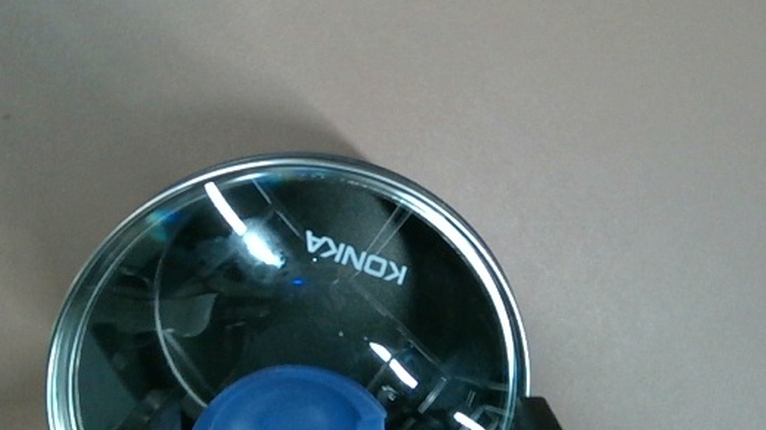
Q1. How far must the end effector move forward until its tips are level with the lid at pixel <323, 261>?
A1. 76 millimeters

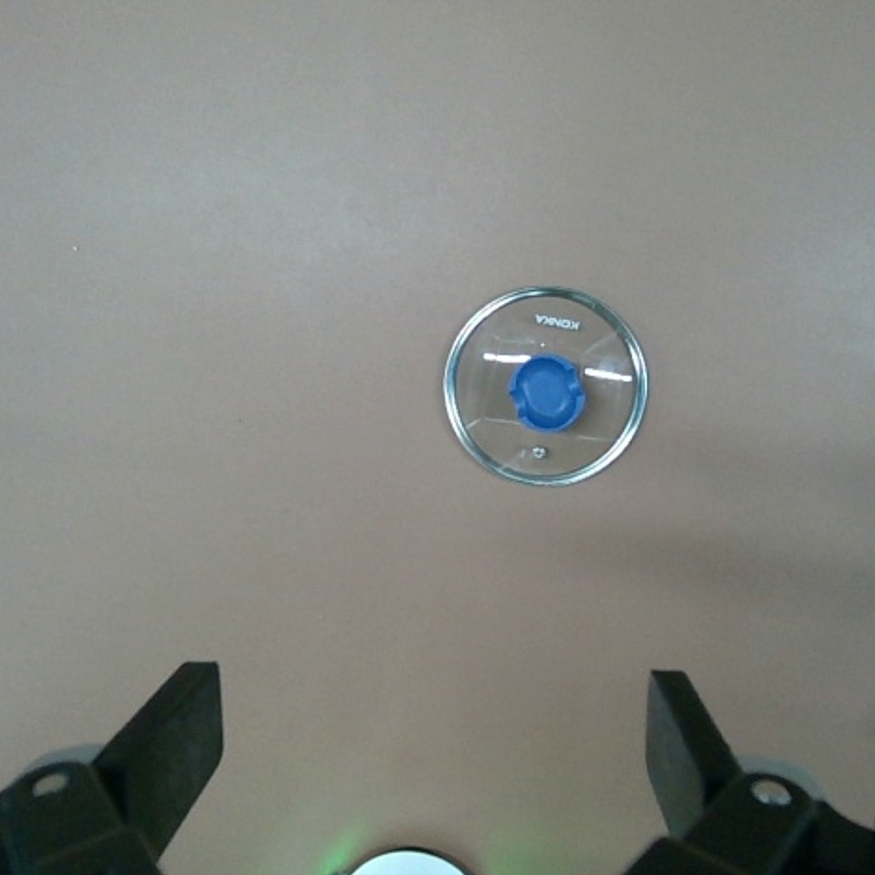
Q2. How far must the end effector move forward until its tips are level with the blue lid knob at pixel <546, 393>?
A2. 411 millimeters

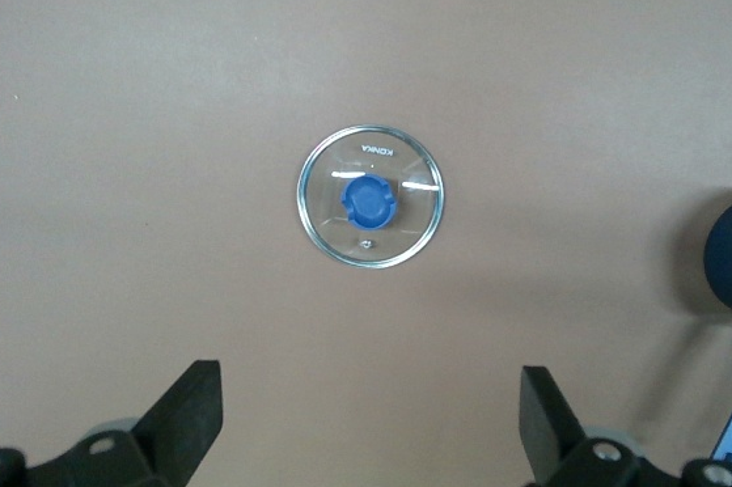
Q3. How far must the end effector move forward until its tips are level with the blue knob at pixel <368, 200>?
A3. 391 millimeters

